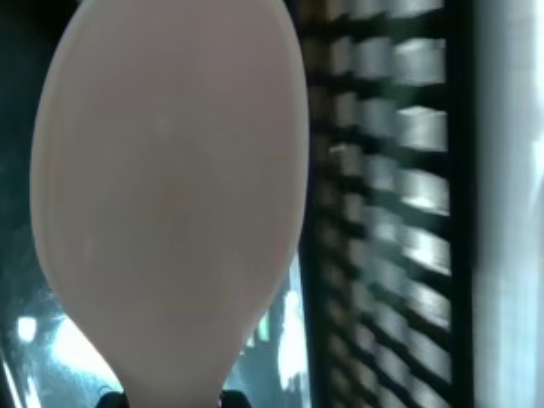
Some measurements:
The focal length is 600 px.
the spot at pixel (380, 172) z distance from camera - 14 centimetres
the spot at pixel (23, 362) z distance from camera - 17 centimetres
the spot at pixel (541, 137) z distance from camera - 20 centimetres
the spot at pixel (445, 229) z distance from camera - 12 centimetres
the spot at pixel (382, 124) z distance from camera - 13 centimetres
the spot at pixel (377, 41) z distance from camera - 13 centimetres
